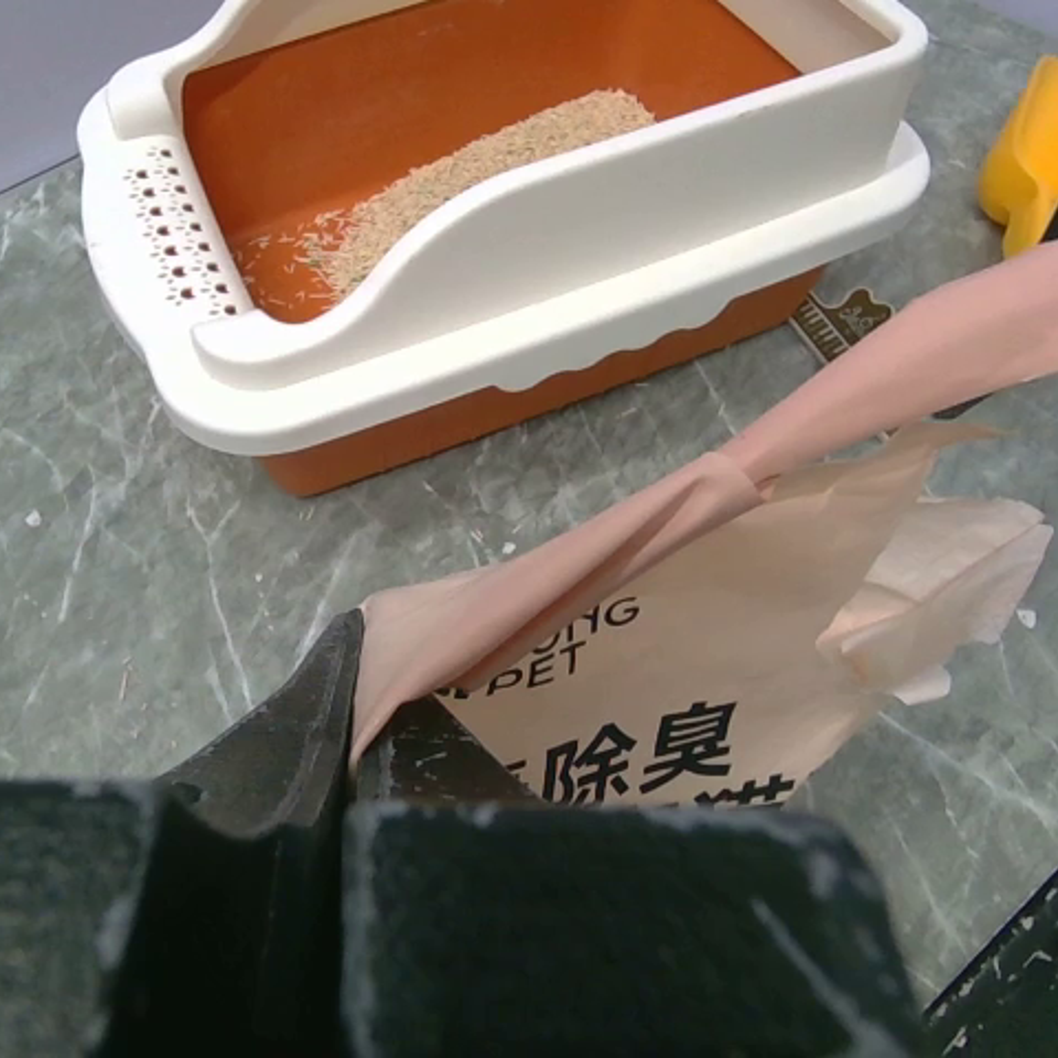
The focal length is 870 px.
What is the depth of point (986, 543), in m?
0.23
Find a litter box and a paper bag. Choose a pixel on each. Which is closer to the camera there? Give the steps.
Litter box: pixel (602, 263), depth ≈ 37.0 cm
Paper bag: pixel (686, 649), depth ≈ 16.9 cm
Compare the depths: 16.9 < 37.0
Answer: paper bag
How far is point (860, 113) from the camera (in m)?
0.36
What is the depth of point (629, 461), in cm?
46.1
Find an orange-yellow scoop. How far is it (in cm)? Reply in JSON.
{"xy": [1034, 159], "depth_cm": 48.0}
